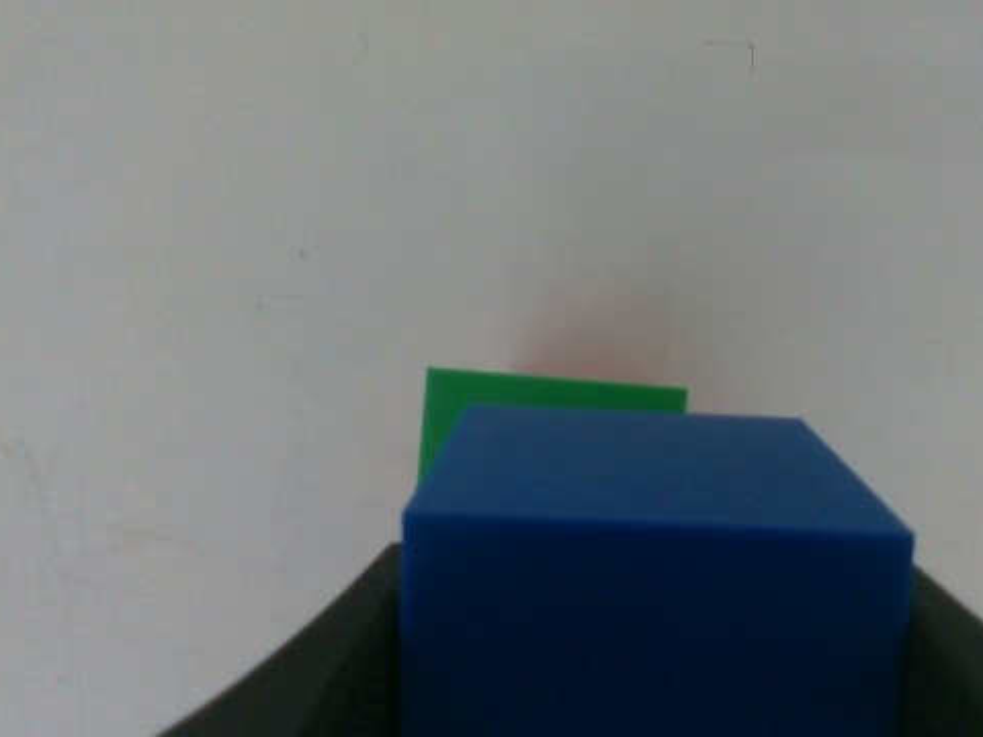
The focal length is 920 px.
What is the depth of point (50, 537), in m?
0.268
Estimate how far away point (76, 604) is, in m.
0.267
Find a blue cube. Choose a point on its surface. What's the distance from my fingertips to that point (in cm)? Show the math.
Where the fingertips would meet: pixel (625, 622), depth ~ 11.9 cm
Blue cube: pixel (656, 580), depth ~ 9.6 cm
Forward = object depth - fingertip depth = 9.6 - 11.9 = -2.3 cm
Right of the fingertips ~ 0.2 cm
Down from the fingertips ~ -1.1 cm
Distance = sqrt(forward**2 + right**2 + down**2) = sqrt((-2.3)**2 + 0.2**2 + (-1.1)**2) = 2.6 cm
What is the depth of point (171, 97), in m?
0.275
